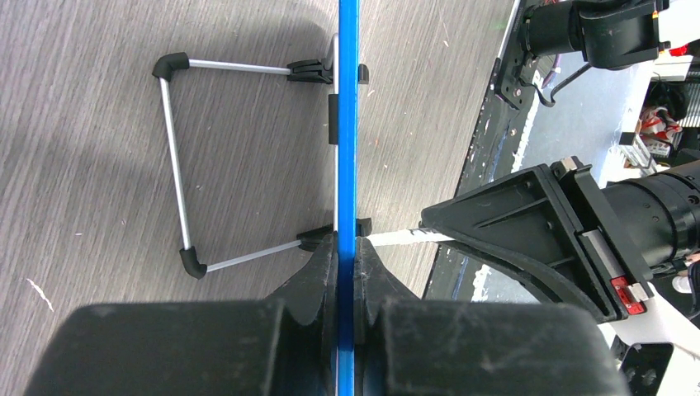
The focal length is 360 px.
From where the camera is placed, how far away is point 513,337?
32 millimetres

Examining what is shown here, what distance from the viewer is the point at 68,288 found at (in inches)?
8.97

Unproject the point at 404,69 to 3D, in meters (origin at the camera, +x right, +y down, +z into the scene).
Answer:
(0.056, -0.135, 0.368)

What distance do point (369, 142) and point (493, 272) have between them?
12.78 inches

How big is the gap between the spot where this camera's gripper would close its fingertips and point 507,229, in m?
0.13

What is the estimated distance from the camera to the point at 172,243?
0.26m

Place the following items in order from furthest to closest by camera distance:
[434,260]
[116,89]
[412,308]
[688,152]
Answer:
[688,152] > [434,260] > [116,89] > [412,308]

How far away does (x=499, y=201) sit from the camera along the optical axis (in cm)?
23.8

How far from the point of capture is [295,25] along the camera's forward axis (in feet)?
0.95

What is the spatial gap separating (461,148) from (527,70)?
0.16m

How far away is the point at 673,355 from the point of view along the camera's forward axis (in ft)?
0.60

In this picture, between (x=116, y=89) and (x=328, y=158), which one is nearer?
(x=116, y=89)

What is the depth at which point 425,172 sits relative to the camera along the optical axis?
0.42m

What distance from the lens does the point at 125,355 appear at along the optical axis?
31mm

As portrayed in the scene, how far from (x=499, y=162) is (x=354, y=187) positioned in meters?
0.45

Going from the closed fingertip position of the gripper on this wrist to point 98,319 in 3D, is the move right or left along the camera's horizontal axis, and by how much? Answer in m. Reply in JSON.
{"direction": "left", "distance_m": 0.021}

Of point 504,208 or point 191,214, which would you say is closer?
point 504,208

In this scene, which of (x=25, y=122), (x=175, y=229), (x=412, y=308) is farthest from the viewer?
(x=175, y=229)

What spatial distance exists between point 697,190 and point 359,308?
0.836ft

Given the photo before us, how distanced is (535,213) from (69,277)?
304mm

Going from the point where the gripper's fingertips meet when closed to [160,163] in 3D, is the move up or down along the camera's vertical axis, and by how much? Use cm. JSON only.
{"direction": "up", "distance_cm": 4.3}

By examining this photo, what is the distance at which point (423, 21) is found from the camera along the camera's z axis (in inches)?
14.68

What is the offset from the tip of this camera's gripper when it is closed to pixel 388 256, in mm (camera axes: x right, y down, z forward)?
(46, 46, 255)

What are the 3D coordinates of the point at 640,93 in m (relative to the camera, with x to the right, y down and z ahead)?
(0.676, -0.248, 0.818)

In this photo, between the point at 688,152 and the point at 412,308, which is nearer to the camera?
the point at 412,308

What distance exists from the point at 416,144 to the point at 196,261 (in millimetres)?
254

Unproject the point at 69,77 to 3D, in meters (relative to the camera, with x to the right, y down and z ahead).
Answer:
(-0.166, -0.073, 0.209)
